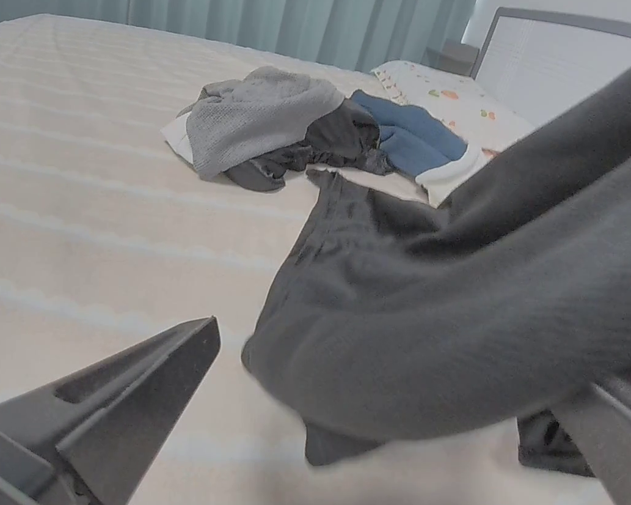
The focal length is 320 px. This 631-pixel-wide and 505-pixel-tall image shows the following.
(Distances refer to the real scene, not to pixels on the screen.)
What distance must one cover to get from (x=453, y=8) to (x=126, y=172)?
166.0 centimetres

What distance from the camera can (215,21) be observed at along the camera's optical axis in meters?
1.219

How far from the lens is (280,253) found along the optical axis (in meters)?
0.305

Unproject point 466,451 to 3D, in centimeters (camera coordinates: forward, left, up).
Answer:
(19.0, -9.5, -14.0)

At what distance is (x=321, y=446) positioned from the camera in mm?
177

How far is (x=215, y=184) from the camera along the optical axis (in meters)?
0.359

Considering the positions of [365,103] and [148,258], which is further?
[365,103]

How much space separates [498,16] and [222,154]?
1309mm

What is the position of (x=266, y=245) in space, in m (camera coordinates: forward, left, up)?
(0.309, 0.047, 0.006)

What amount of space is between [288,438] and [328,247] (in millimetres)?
158

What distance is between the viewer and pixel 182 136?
1.209 ft

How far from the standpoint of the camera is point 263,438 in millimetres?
185

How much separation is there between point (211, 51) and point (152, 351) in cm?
104.7

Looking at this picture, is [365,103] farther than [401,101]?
No

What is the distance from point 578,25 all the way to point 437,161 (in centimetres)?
76.9

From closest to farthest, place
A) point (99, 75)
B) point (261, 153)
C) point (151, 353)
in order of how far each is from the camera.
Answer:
point (151, 353), point (261, 153), point (99, 75)

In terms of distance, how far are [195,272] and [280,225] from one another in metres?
0.103

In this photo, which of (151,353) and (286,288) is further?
(286,288)

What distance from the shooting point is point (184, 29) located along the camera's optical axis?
1242mm

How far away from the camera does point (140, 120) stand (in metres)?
0.422

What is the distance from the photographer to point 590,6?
0.502m

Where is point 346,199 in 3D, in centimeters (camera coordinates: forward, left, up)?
(36.1, -3.5, 6.1)

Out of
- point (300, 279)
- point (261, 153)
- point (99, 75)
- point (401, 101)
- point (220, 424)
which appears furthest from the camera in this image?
point (401, 101)
